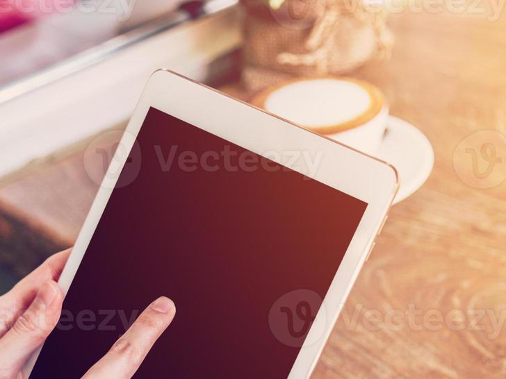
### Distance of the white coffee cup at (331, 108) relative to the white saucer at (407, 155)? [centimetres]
7.8 centimeters.

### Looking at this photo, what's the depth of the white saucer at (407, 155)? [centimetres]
90.0 centimeters.

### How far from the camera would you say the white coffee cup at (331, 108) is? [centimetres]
86.0 centimeters.

